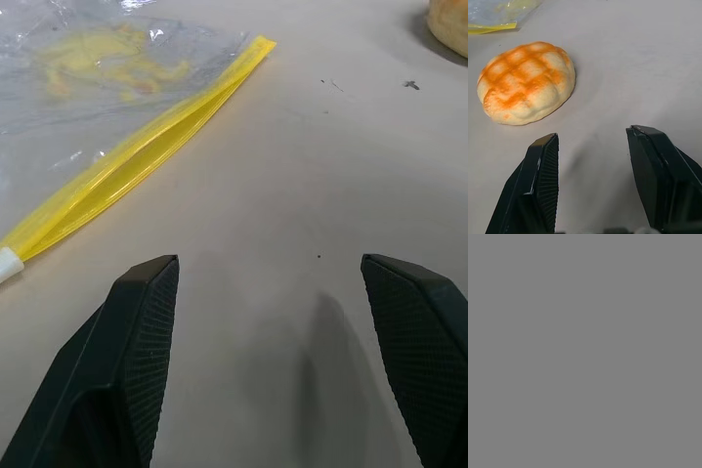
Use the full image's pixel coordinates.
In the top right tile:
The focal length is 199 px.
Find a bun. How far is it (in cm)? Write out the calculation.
Pixel: (525, 82)
Edge pixels: (480, 102), (573, 65)
Apparent span = √((573 - 480)² + (102 - 65)²) = 100 px
Real span ≈ 8.9 cm
Distance = focal length · real span / apparent span = 199 · 8.9 / 100 = 17.7 cm
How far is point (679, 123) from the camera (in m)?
0.142
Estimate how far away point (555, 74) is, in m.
0.167
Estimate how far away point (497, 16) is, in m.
0.319
